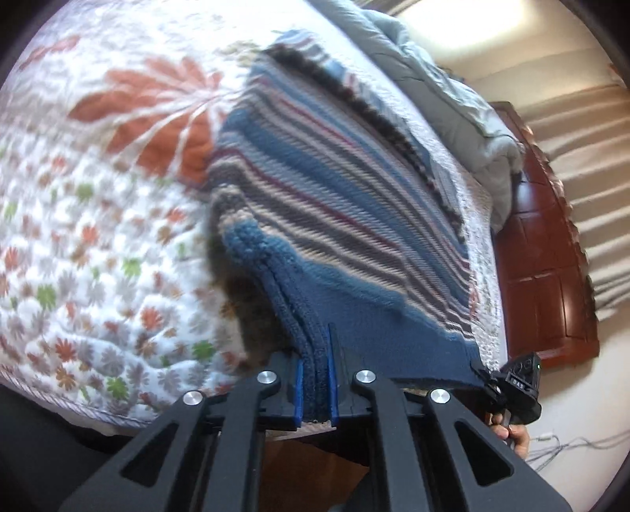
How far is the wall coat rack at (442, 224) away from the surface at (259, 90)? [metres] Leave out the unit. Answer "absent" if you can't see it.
absent
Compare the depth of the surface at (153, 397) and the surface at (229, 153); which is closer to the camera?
surface at (153, 397)
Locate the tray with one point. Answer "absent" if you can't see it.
absent
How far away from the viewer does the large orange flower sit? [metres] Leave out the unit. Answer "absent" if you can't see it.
0.126
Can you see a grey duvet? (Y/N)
Y
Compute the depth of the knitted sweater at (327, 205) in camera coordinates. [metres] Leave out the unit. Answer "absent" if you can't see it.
0.211
